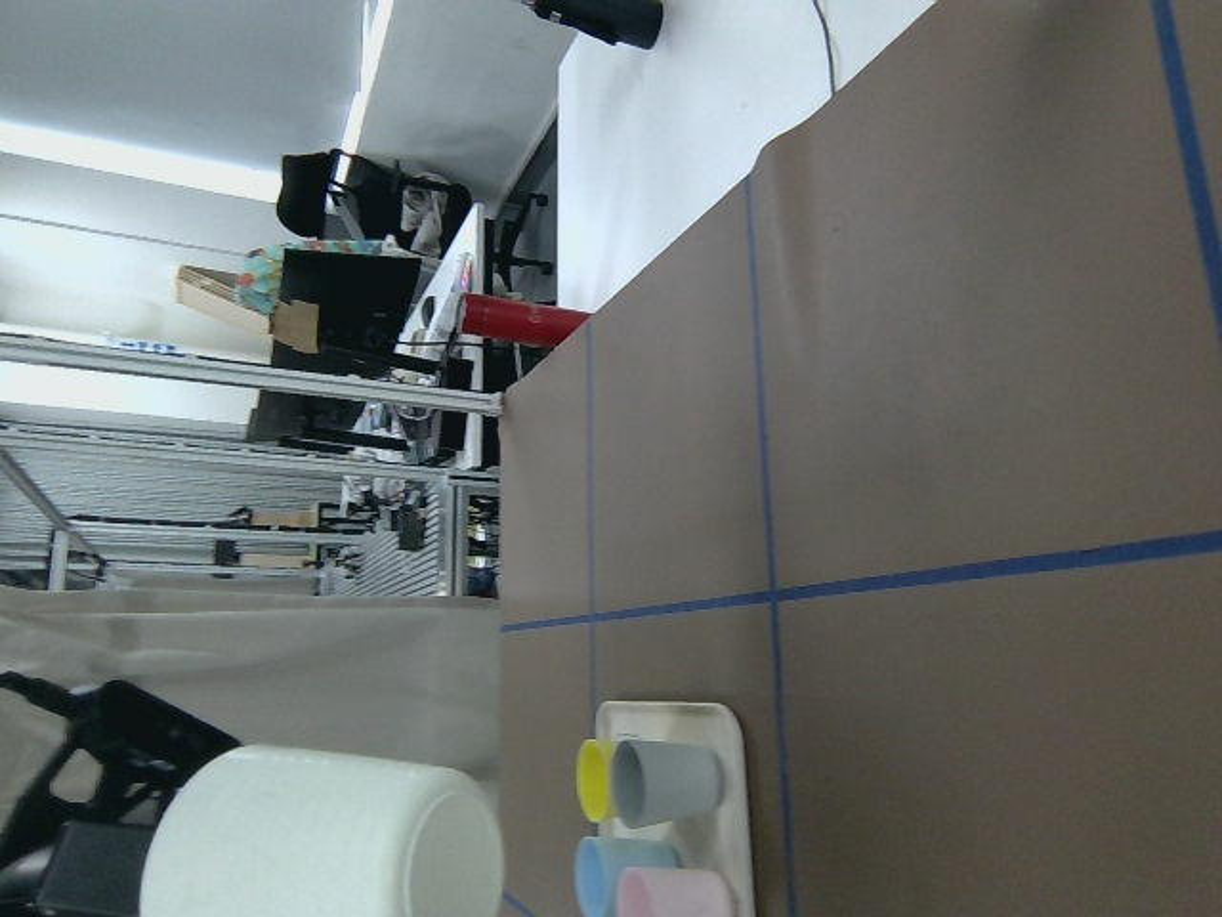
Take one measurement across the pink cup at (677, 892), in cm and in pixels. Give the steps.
Real span ≈ 9.6 cm
Edge pixels: (617, 892), (728, 892)
Span in pixels = 728 - 617 = 111 px
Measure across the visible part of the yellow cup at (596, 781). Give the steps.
Real span ≈ 7.5 cm
Edge pixels: (596, 740), (596, 822)
Span in pixels = 822 - 740 = 82 px
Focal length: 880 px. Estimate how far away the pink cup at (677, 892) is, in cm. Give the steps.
Distance = focal length · real span / span in pixels = 880 · 9.6 / 111 = 76.1 cm
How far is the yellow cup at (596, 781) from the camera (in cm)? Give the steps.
Distance = focal length · real span / span in pixels = 880 · 7.5 / 82 = 80.5 cm
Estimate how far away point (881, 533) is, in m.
0.633
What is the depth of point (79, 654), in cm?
170.7
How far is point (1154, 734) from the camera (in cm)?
43.9
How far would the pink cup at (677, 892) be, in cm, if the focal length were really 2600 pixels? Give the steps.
Distance = focal length · real span / span in pixels = 2600 · 9.6 / 111 = 224.9 cm
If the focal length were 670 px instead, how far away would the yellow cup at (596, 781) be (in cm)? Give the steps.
Distance = focal length · real span / span in pixels = 670 · 7.5 / 82 = 61.3 cm
